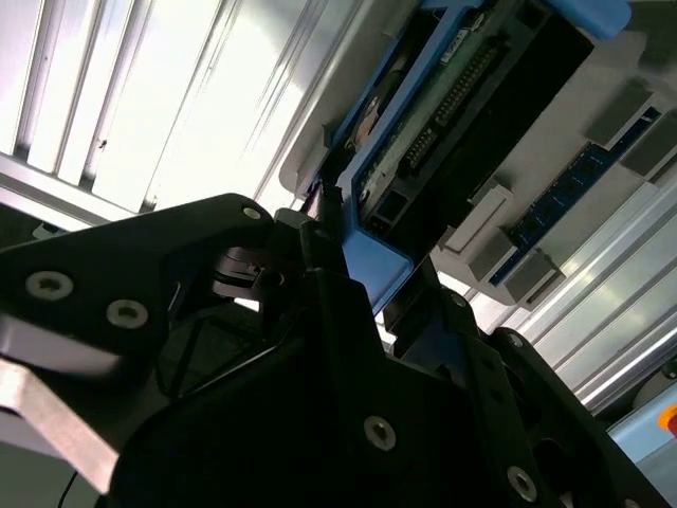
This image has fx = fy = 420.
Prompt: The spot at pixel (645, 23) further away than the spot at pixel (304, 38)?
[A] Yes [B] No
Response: [B] No

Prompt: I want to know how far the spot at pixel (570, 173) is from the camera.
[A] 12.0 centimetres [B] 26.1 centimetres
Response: [B] 26.1 centimetres

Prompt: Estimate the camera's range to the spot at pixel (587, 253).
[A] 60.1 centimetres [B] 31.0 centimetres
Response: [B] 31.0 centimetres

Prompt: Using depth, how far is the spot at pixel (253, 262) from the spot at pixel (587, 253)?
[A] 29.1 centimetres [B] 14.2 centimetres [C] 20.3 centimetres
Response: [A] 29.1 centimetres

